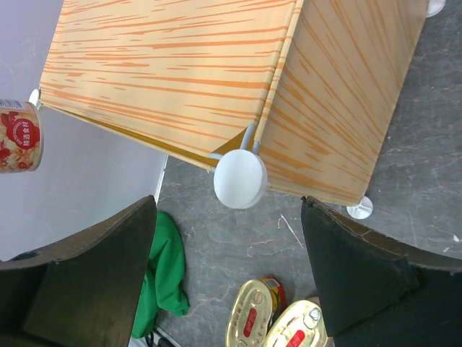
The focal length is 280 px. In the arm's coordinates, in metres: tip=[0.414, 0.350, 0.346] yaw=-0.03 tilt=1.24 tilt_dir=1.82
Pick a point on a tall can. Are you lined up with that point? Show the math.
Tall can: at (22, 141)
Going straight down, the gripper lands at: (245, 209)
Gap right in the picture ≈ -0.174 m
Gap up in the picture ≈ 0.063 m
Picture right, in the arm's axes = (cos(yaw), sin(yaw)) = (cos(-0.03), sin(-0.03)) = (1.000, -0.030)
Picture up, in the arm's axes = (-sin(yaw), cos(yaw)) = (0.030, 1.000)
Move = gap right · picture right + gap up · picture up = -0.174 · (1.000, -0.030) + 0.063 · (0.030, 1.000) = (-0.172, 0.068) m
Goal = tip + move = (0.414, 0.350) + (-0.172, 0.068) = (0.242, 0.418) m
Length of the move = √((-0.172)² + 0.068²) = 0.185 m
Lined up (within 0.02 m)? 0.185 ≥ 0.02, so no
